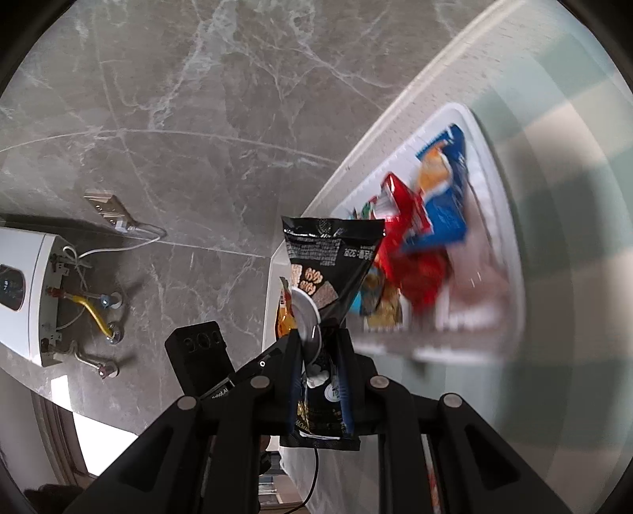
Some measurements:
Is the distance from the camera to the surface at (153, 199) greater than the distance to the surface at (176, 104)?

yes

Point to the grey marble floor, then give the depth in inches.

(198, 138), 9.1 inches

Give the depth of the surface at (287, 173) relative to the camera. Reply in plain English.

The surface at (287, 173) sits 12.2 inches from the camera.

how far away is the blue packet at (447, 214) from the camera in this shot
Reply in plain English.

Along the camera's viewing axis, the blue packet at (447, 214) is 5.0 inches out.

Where in the image can you see a black snack bag?

(332, 253)

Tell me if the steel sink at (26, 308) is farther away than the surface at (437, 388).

There isn't a steel sink in this view.

Point to a red packet, then give the depth in inches.

(415, 269), 6.4 inches

